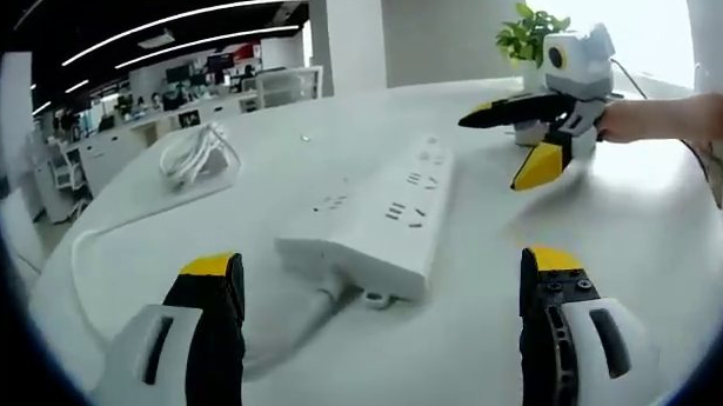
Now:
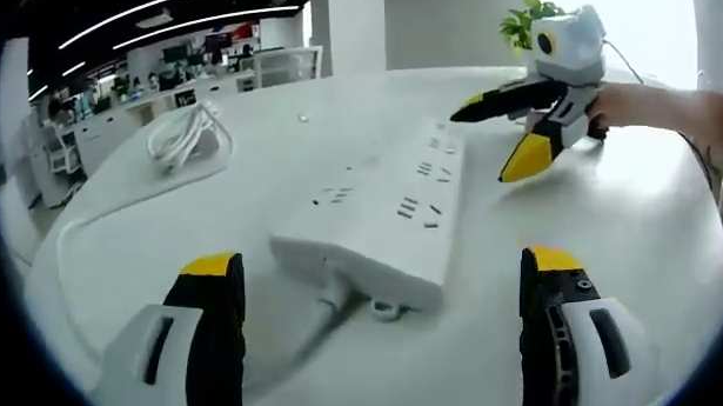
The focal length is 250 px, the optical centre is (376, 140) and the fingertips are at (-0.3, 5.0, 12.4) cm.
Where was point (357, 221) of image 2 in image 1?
[350, 223]
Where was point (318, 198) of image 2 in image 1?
[318, 206]
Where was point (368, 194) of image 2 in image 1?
[361, 201]
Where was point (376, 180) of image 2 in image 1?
[370, 189]
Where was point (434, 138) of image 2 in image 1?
[425, 151]
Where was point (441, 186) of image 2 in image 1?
[427, 193]
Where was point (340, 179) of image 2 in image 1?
[337, 189]
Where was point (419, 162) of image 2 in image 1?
[409, 173]
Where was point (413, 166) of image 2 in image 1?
[403, 176]
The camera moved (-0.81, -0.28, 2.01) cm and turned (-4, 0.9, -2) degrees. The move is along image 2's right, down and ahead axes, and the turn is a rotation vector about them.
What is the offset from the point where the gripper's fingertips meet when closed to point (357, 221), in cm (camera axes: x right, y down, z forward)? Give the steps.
Match in image 1: (350, 223)
Lens distortion: small
With the camera's turn undone = (350, 223) rotated by (4, -0.9, 2) degrees = (344, 203)
Disparity in y = 203 − 221 = -18 px
Pixels from centre = 203 − 140 = 63 px
Depth = (focal length × move down − pixels from centre × move ahead) ÷ disparity = (250 × (-0.28) − 63 × 2.01) ÷ (-18) = (-70 − 126.63) ÷ (-18) = -196.63 ÷ (-18) = 10.9 cm
Right of the camera ≈ -0.9 cm
Down from the camera ≈ 3.7 cm
Offset = (right, down, depth) − fingertips = (-0.9, 3.7, 10.9) − (-0.3, 5.0, 12.4) = (-0.6, -1.3, -1.5) cm
Between the fingers? maybe
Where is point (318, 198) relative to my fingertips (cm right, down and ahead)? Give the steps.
Match in image 1: (318, 206)
Lens distortion: too large to triangulate
Depth ≈ 13.7 cm
Right of the camera ≈ -3.3 cm
Down from the camera ≈ 3.3 cm
Offset = (right, down, depth) − fingertips = (-3.3, 3.3, 13.7) − (-0.3, 5.0, 12.4) = (-3.0, -1.7, 1.3) cm
Between the fingers? maybe
